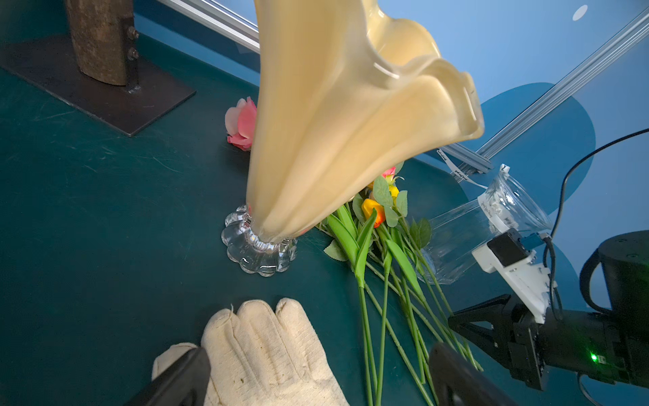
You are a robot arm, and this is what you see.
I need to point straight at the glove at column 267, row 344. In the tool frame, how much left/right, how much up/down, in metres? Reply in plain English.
Move the gripper 0.048 m left and 0.102 m down.
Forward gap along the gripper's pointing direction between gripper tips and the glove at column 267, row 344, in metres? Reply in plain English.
Roughly 0.073 m.
